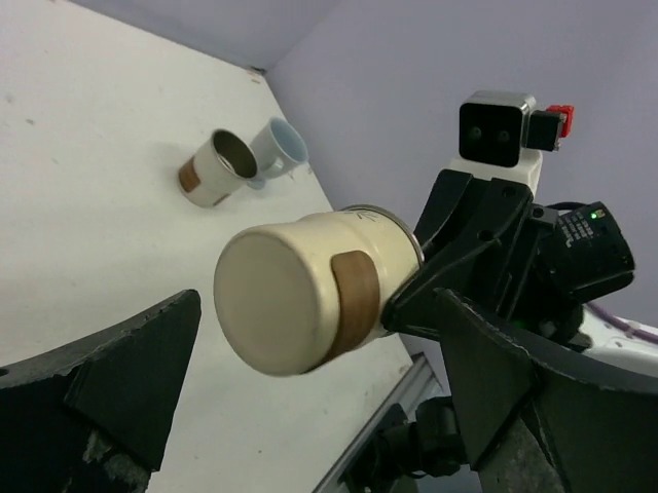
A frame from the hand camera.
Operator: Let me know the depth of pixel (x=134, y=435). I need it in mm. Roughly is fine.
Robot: Roughly 102 mm from the viewpoint.
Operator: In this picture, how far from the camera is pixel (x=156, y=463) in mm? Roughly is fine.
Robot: 114 mm.
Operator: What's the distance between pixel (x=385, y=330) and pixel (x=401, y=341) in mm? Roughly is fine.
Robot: ~648 mm
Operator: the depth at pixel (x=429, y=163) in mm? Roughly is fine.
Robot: Pixel (x=429, y=163) sits about 805 mm away.
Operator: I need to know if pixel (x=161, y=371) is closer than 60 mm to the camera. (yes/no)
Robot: no
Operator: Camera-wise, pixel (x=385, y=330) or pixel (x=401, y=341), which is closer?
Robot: Pixel (x=385, y=330) is in front.
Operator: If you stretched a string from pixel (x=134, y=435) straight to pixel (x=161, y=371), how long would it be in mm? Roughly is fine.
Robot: About 20 mm.
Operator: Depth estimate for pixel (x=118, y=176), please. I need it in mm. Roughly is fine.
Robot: Roughly 459 mm from the viewpoint.
